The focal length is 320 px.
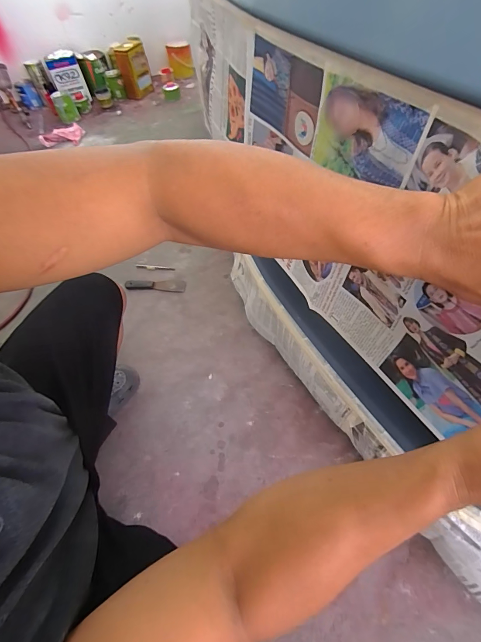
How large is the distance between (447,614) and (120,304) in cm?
78.8

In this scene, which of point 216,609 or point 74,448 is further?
point 74,448

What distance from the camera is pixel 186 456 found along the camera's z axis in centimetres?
74.5

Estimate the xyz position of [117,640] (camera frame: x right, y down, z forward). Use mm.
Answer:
(-80, 208, 208)

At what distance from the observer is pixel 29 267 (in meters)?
0.21

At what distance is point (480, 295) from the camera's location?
214mm

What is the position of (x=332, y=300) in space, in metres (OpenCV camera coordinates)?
(0.131, -0.030, 0.454)

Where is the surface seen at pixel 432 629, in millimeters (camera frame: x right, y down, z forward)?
(330, 530, 547)

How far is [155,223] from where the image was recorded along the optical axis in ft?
0.81

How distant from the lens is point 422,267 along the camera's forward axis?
0.22m

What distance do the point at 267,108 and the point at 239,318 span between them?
0.58m

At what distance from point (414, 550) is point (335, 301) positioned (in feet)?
1.75

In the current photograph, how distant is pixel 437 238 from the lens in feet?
0.69

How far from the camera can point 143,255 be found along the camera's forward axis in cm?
112.9

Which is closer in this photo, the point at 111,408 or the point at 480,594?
the point at 480,594

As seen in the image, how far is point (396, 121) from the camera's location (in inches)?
11.27

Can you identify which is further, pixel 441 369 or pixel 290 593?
pixel 441 369

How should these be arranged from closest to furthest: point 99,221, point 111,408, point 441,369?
1. point 99,221
2. point 441,369
3. point 111,408

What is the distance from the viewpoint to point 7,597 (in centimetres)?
18.7

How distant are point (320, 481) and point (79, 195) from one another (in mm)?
291

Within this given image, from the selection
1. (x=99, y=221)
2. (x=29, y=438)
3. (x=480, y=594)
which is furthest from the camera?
(x=480, y=594)

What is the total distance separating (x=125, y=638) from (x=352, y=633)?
55.4 cm

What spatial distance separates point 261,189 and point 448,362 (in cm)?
27.0
